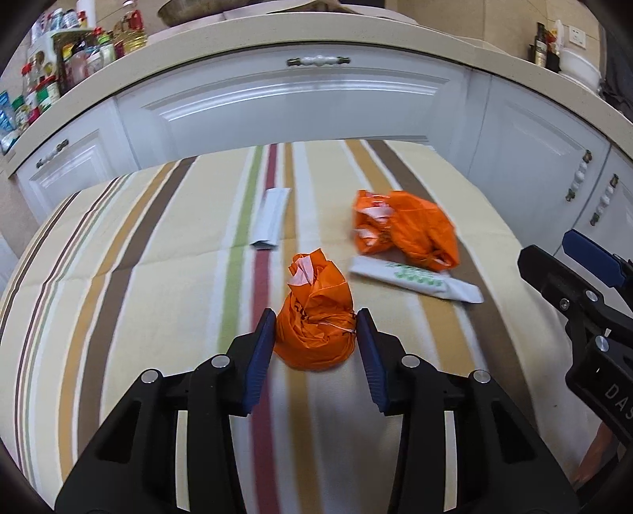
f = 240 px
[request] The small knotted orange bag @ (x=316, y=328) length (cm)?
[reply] Maybe 6.3 cm.
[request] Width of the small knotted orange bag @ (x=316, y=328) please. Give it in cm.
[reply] About 3.6 cm, judging by the image.
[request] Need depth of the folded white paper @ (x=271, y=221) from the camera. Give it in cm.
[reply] Estimated at 20.1 cm.
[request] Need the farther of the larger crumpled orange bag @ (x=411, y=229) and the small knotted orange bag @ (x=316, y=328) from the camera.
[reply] It's the larger crumpled orange bag.
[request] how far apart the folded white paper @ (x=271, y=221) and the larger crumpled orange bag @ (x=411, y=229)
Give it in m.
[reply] The distance is about 0.113 m.
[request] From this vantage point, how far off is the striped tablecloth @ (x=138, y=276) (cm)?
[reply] 16.8 cm or so.
